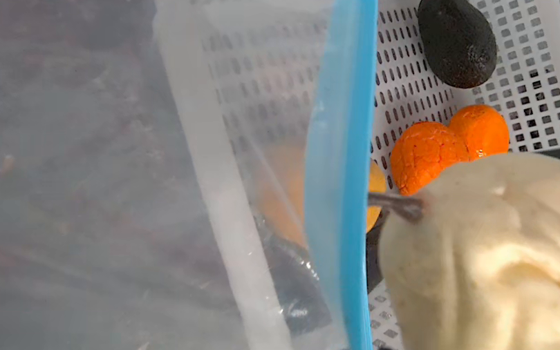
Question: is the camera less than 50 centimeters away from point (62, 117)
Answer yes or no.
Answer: Yes.

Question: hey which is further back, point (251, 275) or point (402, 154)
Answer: Point (402, 154).

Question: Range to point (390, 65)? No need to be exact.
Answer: Approximately 39 centimeters.

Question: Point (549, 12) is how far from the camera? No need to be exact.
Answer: Approximately 37 centimeters.

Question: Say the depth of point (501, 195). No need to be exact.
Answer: Approximately 10 centimeters.

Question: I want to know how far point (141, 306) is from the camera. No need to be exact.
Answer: Approximately 28 centimeters.

